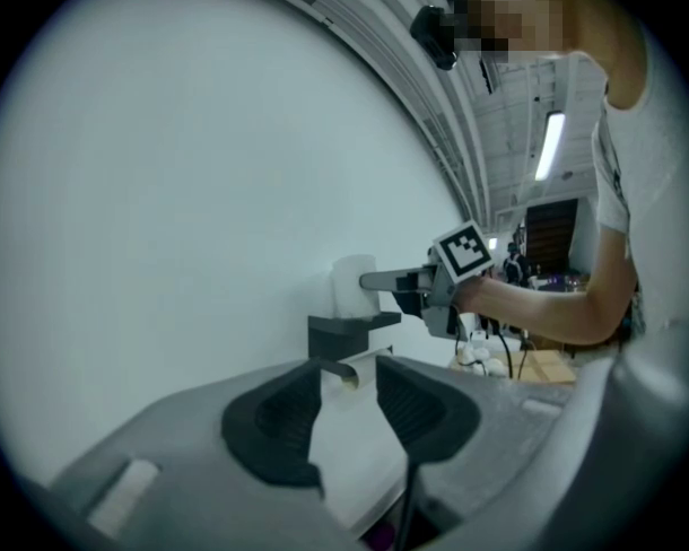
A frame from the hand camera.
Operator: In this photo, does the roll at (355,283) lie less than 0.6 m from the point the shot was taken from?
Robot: yes
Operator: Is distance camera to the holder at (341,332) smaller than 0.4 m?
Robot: yes
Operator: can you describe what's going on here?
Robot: a person in a light short-sleeved top is using a hand-held gripper near a white cylindrical object on a dark wall-mounted holder. another gripper's dark jaws are in the foreground, next to a big pale wall. behind them is a room with ceiling lights and some clutter.
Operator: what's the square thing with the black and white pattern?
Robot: a fiducial marker tag
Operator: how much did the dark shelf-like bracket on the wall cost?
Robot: can't tell from the photo
